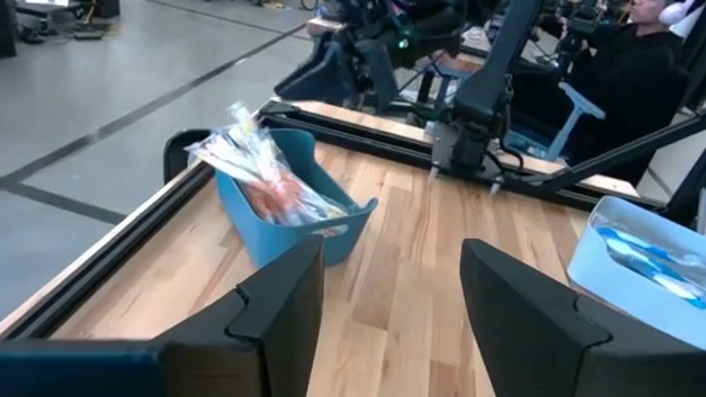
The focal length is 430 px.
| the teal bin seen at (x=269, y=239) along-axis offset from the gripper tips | 11.2 inches. |
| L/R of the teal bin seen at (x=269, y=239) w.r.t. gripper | Left. |
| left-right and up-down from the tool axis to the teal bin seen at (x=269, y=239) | Left by 3.9 inches and down by 5.3 inches. |
